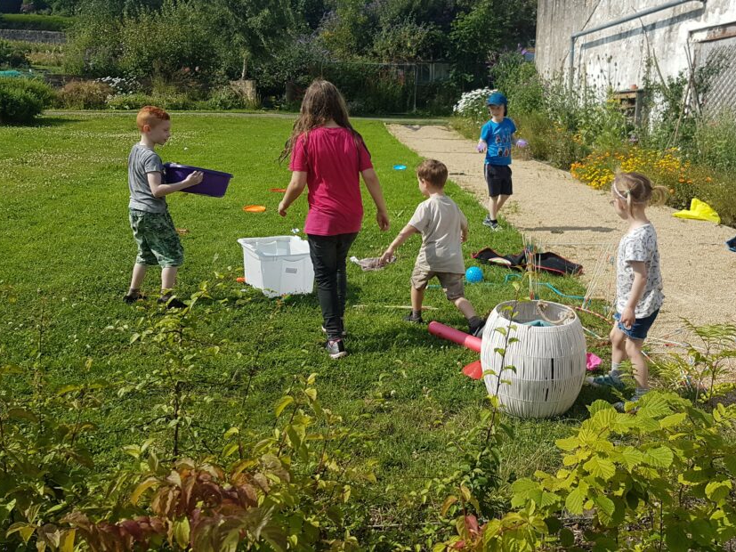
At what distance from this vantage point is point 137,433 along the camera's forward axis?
3614 mm

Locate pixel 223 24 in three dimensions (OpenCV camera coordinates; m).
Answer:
(-6.71, -11.70, 32.25)

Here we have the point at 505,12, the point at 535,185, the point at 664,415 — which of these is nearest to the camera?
the point at 664,415

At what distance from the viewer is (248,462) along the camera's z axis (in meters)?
1.74

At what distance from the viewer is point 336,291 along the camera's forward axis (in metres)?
4.92

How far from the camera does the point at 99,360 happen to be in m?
4.58

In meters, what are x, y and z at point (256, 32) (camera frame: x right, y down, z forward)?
(-4.98, -10.89, 31.00)

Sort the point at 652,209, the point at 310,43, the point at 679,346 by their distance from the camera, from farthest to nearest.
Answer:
the point at 310,43
the point at 652,209
the point at 679,346

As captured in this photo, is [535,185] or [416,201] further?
[535,185]

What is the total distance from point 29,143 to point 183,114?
1022cm

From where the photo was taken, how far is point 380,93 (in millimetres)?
31672

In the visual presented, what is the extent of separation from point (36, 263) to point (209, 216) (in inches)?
101

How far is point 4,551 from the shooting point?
1.85 metres

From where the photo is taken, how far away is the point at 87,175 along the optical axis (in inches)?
465

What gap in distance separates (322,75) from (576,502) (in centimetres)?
3119

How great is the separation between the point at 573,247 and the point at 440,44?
29895 mm

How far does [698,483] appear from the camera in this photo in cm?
193

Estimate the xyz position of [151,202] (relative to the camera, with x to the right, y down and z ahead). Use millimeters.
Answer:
(-1717, -583, 5505)

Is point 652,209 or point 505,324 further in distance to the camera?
point 652,209

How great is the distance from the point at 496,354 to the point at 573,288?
2804 mm

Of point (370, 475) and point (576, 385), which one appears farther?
point (576, 385)

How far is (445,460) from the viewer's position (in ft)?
11.4

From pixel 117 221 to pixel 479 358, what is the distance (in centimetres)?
556
